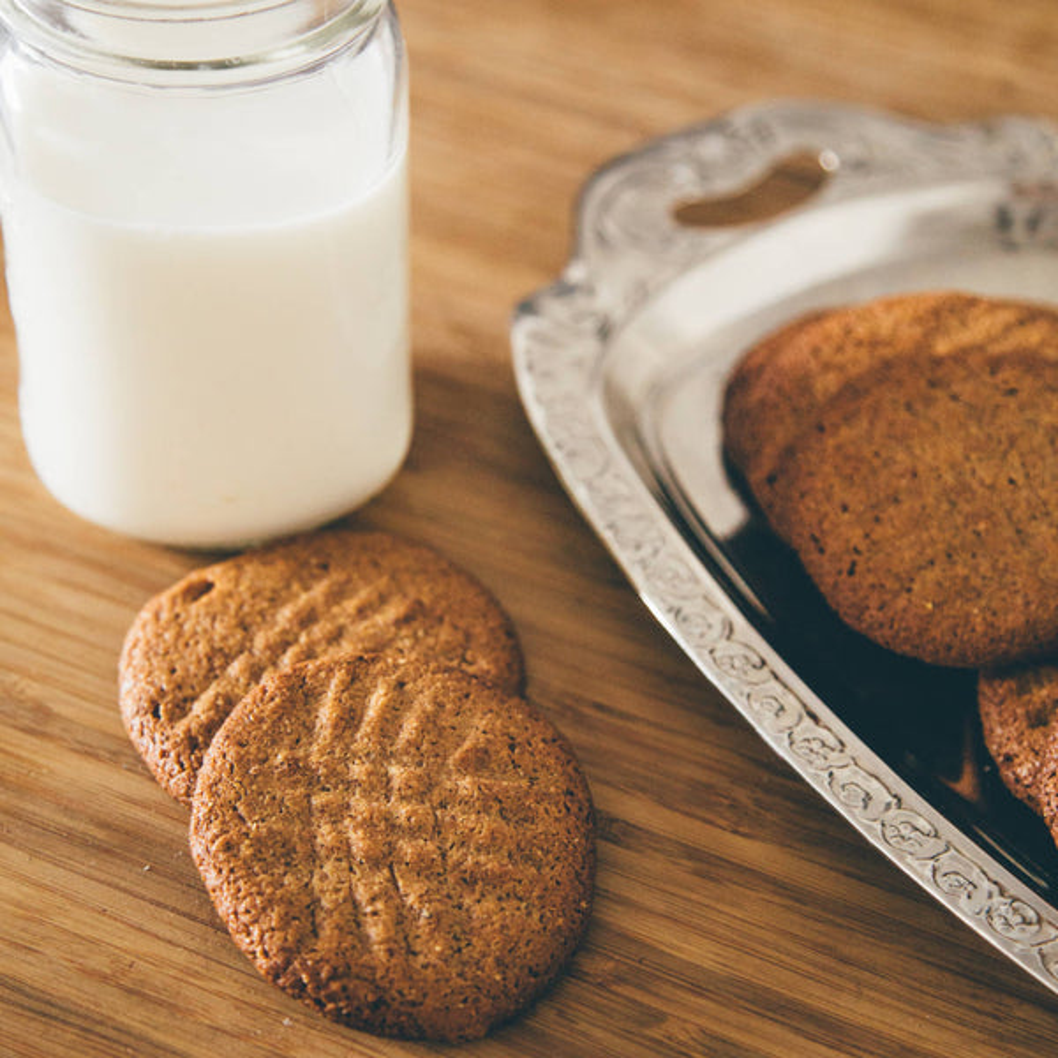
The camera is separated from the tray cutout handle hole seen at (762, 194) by 0.503 m.
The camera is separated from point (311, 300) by 0.377 m.
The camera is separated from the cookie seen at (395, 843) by 0.348 m.
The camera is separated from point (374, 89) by 0.377 m.
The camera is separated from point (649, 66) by 0.545 m.
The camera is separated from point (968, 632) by 0.376 m.
